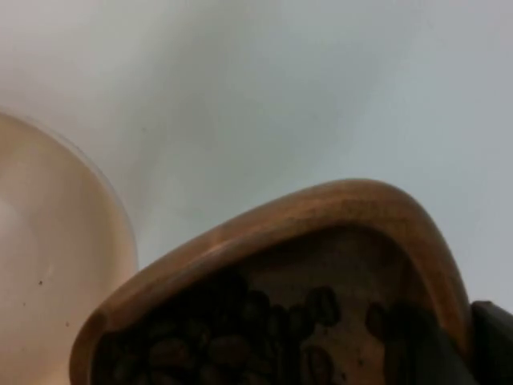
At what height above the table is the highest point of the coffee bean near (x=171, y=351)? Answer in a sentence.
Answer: It reaches 19.1 cm.
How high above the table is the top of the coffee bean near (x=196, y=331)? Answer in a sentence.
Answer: Its top is 19.2 cm up.
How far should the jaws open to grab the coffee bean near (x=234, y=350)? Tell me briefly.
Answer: 1.1 cm or so.
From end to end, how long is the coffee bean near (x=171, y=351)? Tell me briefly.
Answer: Somewhere around 1.1 cm.
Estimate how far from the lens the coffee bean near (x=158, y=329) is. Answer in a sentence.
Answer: Its depth is about 12.9 cm.
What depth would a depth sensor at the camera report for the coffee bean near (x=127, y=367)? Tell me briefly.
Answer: Approximately 12.8 cm.
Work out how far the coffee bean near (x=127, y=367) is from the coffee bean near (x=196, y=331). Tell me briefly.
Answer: Just about 2.0 cm.
